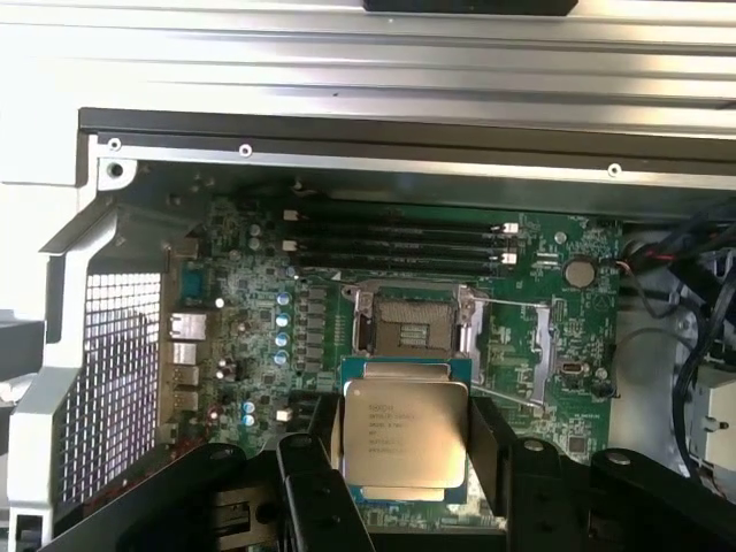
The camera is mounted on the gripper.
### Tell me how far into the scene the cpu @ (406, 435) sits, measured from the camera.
14.3 cm

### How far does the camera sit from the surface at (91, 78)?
35.0 cm

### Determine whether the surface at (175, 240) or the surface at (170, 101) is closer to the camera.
The surface at (175, 240)

